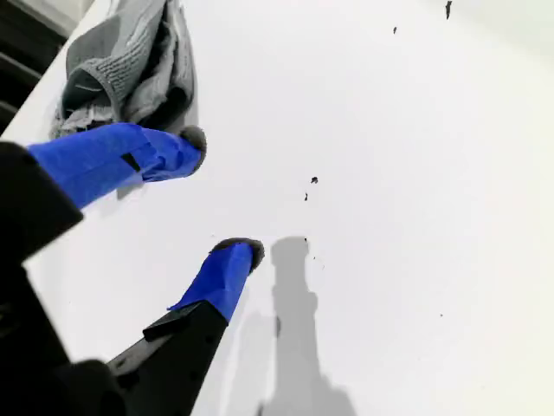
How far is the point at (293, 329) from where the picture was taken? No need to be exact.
approximately 16 centimeters
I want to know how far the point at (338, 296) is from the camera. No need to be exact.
approximately 16 centimeters
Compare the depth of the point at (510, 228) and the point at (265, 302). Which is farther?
the point at (265, 302)
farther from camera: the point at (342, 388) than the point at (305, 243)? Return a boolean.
false
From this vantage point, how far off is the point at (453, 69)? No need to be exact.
approximately 15 centimeters
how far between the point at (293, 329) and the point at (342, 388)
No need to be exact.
approximately 3 centimeters
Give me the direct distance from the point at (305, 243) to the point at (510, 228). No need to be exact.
approximately 8 centimeters
